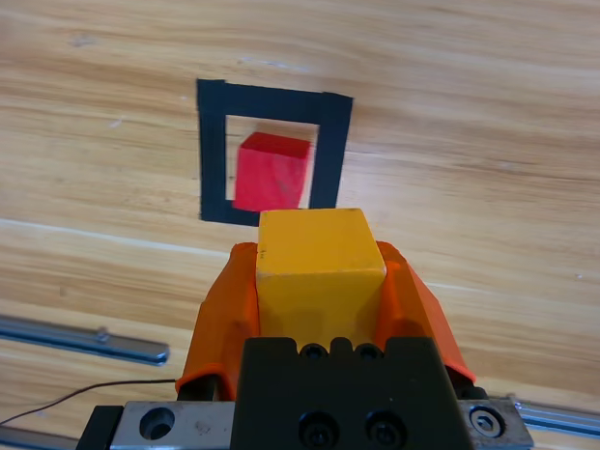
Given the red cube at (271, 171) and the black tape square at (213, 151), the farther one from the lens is the black tape square.
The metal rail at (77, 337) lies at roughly 358 mm from the camera.
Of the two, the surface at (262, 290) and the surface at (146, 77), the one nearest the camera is the surface at (262, 290).
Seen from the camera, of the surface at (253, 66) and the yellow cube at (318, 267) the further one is the surface at (253, 66).
